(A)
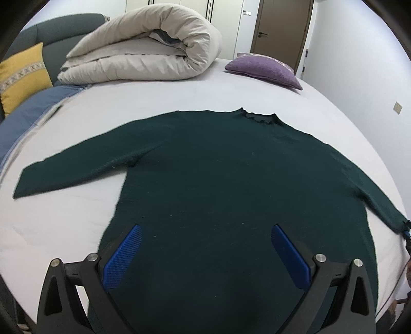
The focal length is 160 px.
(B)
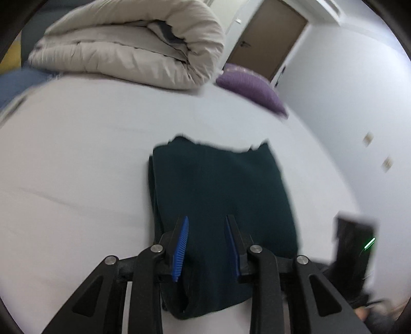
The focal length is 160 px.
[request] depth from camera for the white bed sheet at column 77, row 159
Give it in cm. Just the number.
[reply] 17.0
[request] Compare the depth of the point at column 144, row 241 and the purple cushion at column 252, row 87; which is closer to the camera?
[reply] point at column 144, row 241
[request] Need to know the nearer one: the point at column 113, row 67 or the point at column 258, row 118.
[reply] point at column 113, row 67
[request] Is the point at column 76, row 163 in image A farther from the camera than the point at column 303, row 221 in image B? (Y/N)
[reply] N.
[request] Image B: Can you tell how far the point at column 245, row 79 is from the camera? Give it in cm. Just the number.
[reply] 62.1
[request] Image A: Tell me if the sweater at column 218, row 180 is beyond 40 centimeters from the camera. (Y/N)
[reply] N.
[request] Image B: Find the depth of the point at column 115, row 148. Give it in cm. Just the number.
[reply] 21.2
